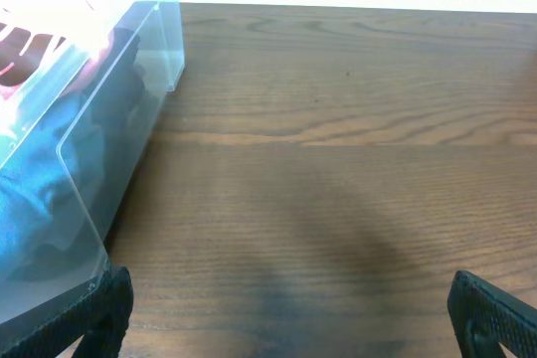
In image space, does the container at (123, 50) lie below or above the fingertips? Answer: above
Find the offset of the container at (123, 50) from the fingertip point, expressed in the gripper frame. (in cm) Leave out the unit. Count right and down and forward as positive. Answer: -12.3, -5.9, +18.0
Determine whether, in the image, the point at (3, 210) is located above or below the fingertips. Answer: above
